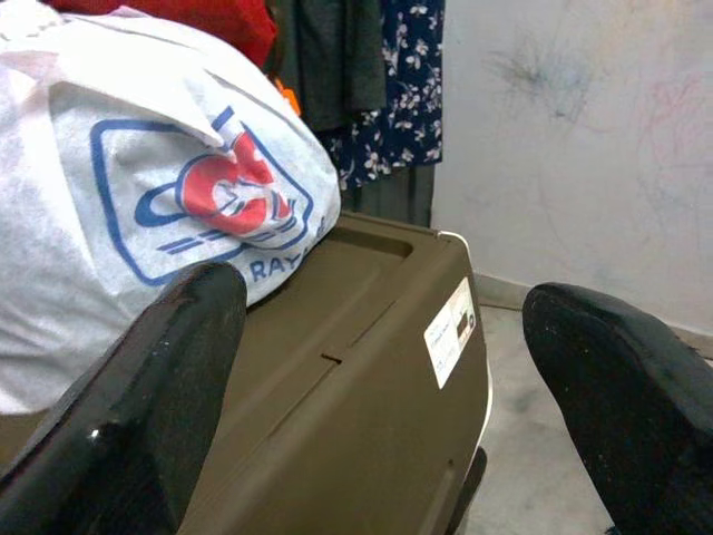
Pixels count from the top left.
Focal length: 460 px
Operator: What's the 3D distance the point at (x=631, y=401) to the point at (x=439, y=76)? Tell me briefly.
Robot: About 45.5 inches apart.
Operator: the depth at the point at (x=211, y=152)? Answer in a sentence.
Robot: It's roughly 11.0 inches from the lens.
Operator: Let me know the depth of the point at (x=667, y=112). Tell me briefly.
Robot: 43.5 inches.
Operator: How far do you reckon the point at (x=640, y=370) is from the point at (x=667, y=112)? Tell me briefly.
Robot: Approximately 51.9 inches.
